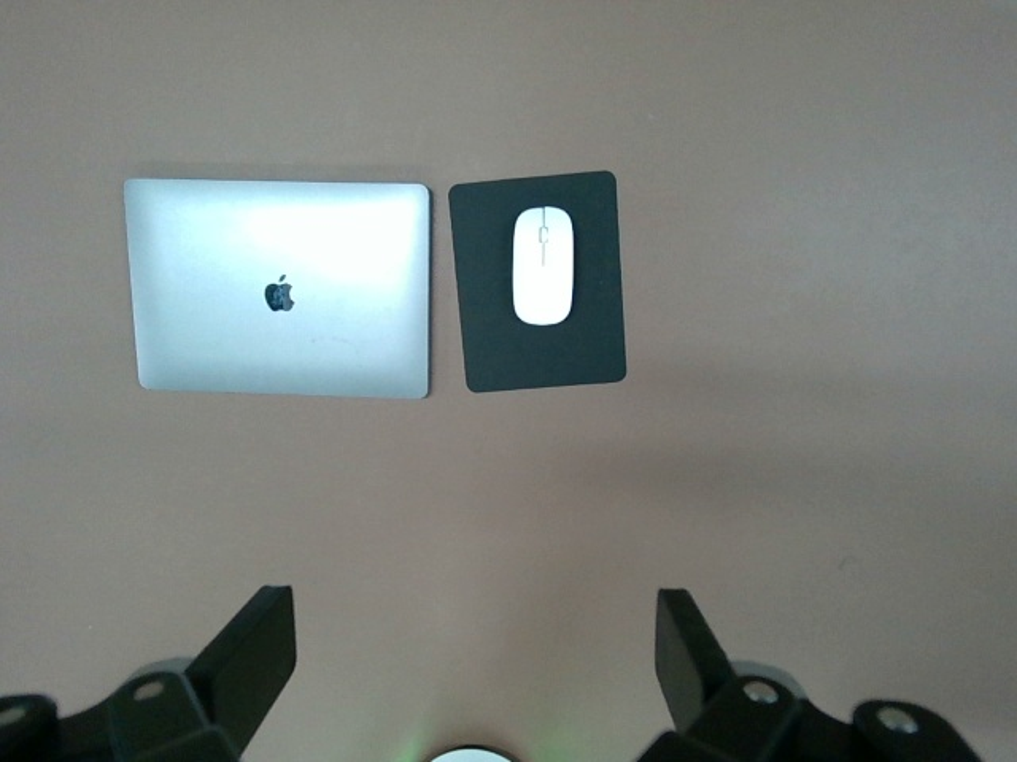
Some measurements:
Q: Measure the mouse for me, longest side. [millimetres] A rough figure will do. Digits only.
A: 113
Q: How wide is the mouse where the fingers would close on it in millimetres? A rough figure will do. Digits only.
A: 57
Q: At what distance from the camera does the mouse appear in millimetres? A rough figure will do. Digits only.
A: 595
